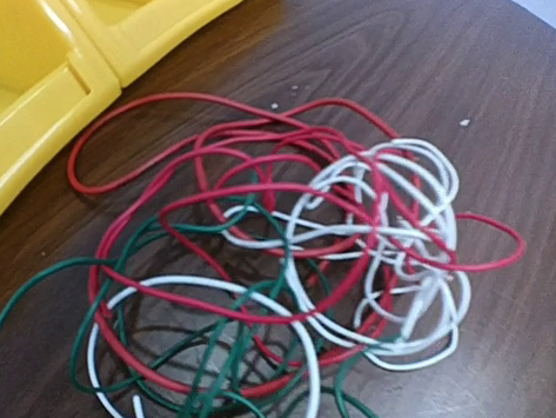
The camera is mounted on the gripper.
Query: So how far away from us is point column 65, row 393 in this picture?
Result: 11.6 cm
Query: Give the 3D distance separating point column 120, row 377 and point column 316, row 302.
Result: 7.9 cm
Query: Work out how far point column 119, row 407 is from the camera's viewpoint.
Result: 11.7 cm
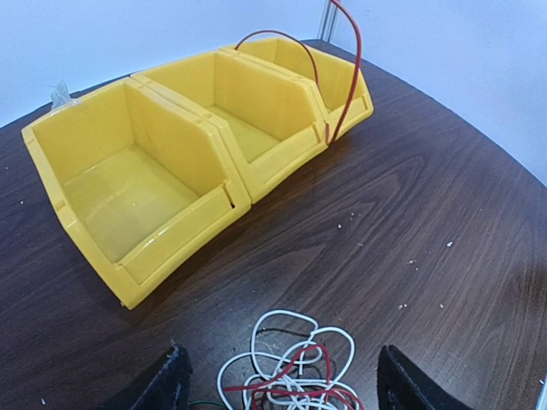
Query: So how far away from us is point column 121, row 295 in this picture?
Result: 14.9 cm
Query: Give the 3D distance separating point column 32, row 276 and point column 121, row 295.
Result: 11.4 cm
Query: Work out how far point column 363, row 53 is from the camera's viewpoint.
Result: 61.8 cm
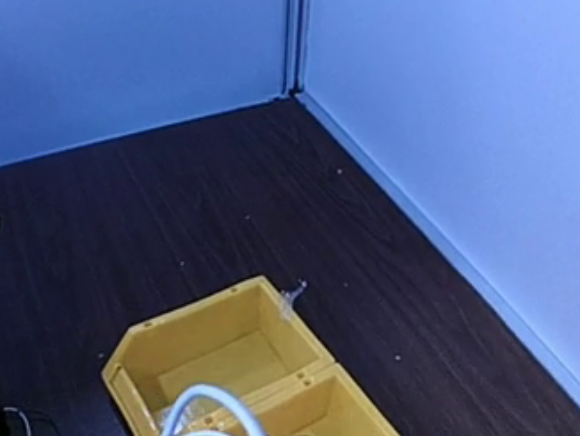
Query: So how far away from us is point column 72, row 303 in this picture?
Result: 63.9 cm
Query: Give the 3D distance separating point column 319, row 72 and point column 233, row 143.
Result: 19.4 cm
Query: Work out how far point column 285, row 95 is from the camera's viewpoint.
Result: 102.8 cm
